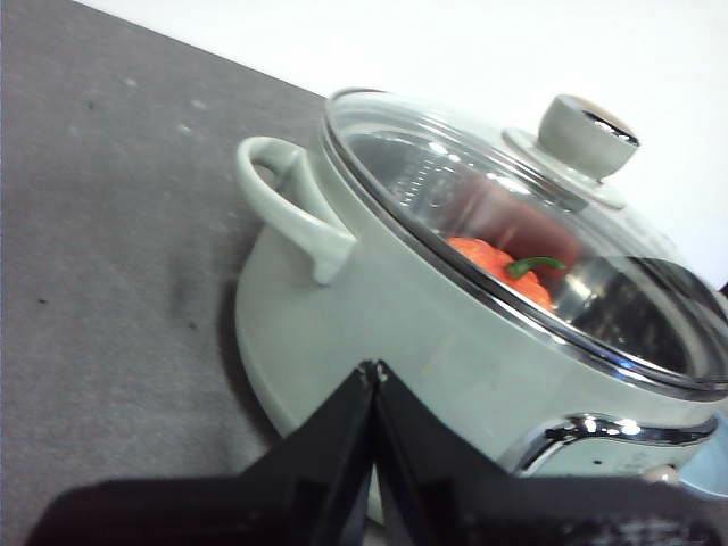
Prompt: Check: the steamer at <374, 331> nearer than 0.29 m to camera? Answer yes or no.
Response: Yes.

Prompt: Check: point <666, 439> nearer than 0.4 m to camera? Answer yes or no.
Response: Yes.

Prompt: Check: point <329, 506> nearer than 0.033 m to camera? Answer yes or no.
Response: No.

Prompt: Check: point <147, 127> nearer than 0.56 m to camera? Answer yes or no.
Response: Yes.

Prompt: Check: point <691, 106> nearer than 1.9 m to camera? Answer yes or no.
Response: Yes.

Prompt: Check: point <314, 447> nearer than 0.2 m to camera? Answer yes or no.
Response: Yes.

